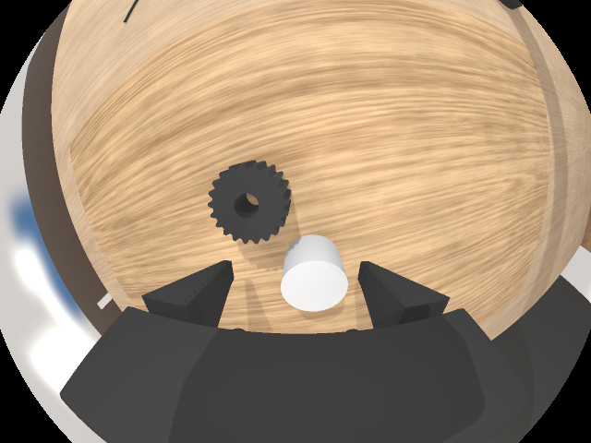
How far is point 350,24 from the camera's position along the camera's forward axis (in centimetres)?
7.0

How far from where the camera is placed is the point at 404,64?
0.077 metres

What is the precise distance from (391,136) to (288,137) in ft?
0.194

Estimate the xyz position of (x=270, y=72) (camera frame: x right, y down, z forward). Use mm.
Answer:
(-14, -82, 85)

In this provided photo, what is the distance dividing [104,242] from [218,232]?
5.72 inches

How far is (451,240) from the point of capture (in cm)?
11.7

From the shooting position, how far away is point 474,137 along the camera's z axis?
88 mm

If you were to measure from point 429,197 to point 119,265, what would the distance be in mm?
277

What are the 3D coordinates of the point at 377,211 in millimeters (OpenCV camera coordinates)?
(50, -6, 112)

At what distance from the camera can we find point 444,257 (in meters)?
0.123

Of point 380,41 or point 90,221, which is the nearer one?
point 380,41

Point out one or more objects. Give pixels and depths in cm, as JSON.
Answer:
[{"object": "cylinder", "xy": [313, 274], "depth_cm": 9.4}, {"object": "gear", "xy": [243, 209], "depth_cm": 10.0}]

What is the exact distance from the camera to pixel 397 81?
82mm

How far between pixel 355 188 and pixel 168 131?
122 millimetres

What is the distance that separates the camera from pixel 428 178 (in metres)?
0.102

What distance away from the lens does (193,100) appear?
9.0cm

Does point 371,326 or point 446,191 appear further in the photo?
point 371,326

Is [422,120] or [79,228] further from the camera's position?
[79,228]
